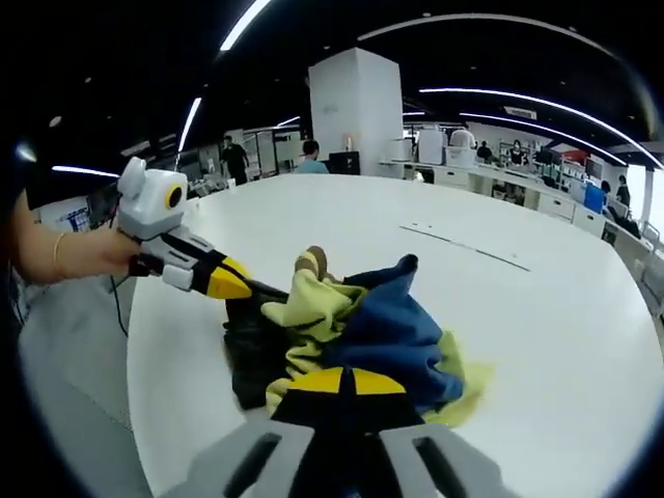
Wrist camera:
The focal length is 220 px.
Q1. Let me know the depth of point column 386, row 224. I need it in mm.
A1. 483 millimeters

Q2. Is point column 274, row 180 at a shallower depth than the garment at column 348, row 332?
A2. no

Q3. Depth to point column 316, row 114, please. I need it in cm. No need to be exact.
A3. 252 centimeters

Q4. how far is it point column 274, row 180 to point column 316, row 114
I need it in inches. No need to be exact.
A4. 73 inches

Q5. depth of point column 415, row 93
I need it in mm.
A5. 3634 millimeters

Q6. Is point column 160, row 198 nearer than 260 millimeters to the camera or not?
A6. yes

